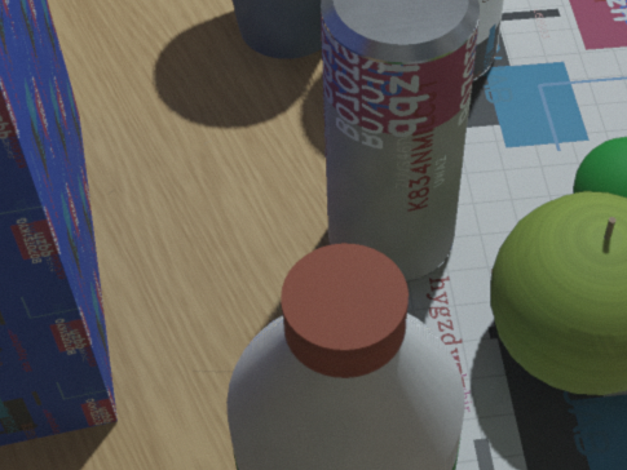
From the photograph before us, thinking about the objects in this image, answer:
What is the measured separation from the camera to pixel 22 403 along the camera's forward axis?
41.6 cm

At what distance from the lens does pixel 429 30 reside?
1.213ft

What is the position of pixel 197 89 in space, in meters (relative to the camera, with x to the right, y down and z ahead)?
(-0.054, -0.068, 0.542)

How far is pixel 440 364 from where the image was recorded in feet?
1.00

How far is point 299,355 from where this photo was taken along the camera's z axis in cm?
27.5

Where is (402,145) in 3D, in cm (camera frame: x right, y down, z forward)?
(3.1, -3.1, 39.9)

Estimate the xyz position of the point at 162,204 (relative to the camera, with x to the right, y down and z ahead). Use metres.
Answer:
(-0.065, -0.013, 0.502)

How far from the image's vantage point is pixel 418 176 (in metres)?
0.41

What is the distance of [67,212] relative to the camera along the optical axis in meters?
0.40

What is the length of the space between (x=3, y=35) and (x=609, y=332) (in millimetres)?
216

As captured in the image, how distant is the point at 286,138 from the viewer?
1.715ft

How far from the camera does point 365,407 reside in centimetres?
28.3

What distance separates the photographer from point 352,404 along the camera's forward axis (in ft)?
0.93
